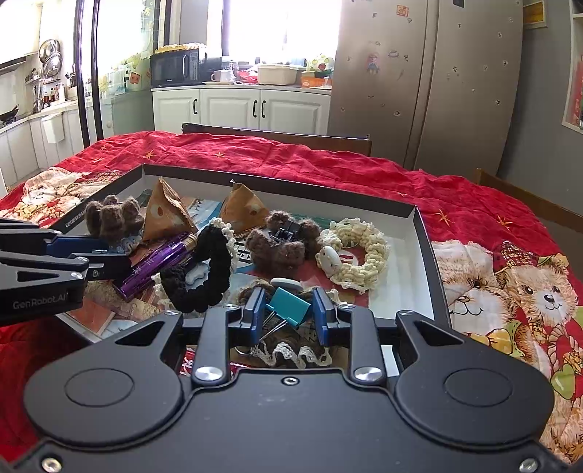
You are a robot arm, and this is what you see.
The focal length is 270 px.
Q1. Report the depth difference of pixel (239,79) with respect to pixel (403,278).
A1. 1.45 metres.

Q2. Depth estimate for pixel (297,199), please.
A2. 0.27 metres.

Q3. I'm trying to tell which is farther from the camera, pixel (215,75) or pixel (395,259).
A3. Pixel (215,75).

